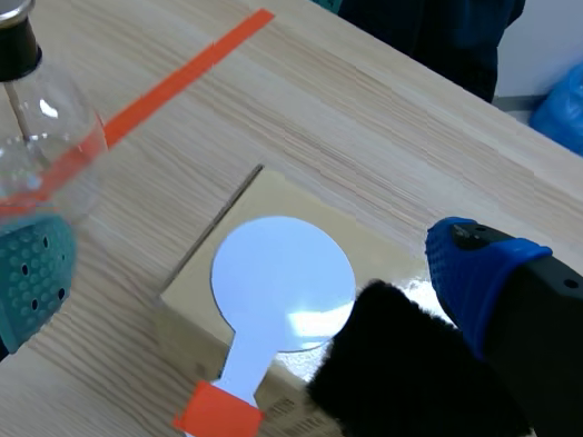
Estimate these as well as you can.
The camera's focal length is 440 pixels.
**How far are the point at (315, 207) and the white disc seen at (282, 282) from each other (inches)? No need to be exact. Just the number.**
2

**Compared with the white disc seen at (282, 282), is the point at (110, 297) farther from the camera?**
Yes.

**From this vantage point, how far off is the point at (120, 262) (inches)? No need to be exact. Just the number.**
12

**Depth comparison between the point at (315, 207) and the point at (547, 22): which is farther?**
point at (547, 22)

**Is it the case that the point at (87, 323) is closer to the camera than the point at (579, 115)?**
Yes.

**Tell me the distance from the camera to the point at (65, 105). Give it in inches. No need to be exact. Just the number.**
10

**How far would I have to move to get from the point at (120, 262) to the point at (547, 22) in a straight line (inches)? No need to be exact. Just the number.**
66

